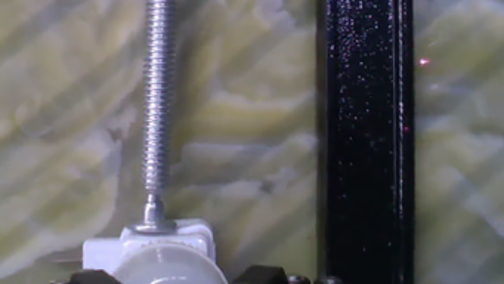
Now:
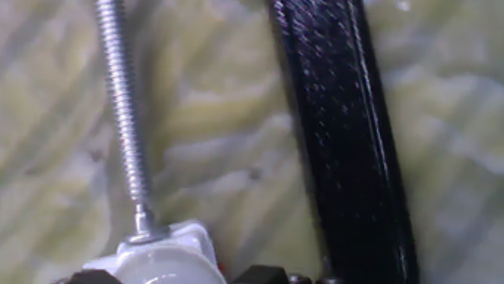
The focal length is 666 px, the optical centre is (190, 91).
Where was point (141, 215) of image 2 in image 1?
[151, 205]
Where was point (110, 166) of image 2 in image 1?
[126, 148]
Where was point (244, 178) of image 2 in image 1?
[255, 188]
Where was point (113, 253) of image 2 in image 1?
[115, 237]
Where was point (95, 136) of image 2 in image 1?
[117, 115]
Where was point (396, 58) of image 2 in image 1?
[433, 104]
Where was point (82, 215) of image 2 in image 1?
[89, 191]
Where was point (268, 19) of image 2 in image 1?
[314, 38]
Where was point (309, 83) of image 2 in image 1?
[343, 110]
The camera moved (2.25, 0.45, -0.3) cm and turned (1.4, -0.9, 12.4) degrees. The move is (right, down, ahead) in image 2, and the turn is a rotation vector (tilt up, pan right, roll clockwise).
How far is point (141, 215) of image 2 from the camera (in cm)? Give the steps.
Same point in image 1: (151, 205)
Lens distortion: small
Corrected for the turn = (151, 205) rotated by (-1.4, 0.9, -12.4) degrees = (188, 226)
Shift in x = 188 - 141 = 47 px
Pixels from centre = 188 - 190 = -2 px
Depth = (focal length · move right - pixels from centre · move ahead) / shift = (666 · 2.25 - (-2) · (-0.3)) / 47 = (1498.5 - 0.6) / 47 = 1497.9 / 47 = 31.9 cm
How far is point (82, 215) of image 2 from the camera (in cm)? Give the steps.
Same point in image 1: (89, 191)
Lens distortion: small
Corrected for the turn = (89, 191) rotated by (-1.4, 0.9, -12.4) degrees = (125, 226)
Shift in x = 125 - 82 = 43 px
Pixels from centre = 125 - 190 = -65 px
Depth = (focal length · move right - pixels from centre · move ahead) / shift = (666 · 2.25 - (-65) · (-0.3)) / 43 = (1498.5 - 19.5) / 43 = 1479 / 43 = 34.4 cm
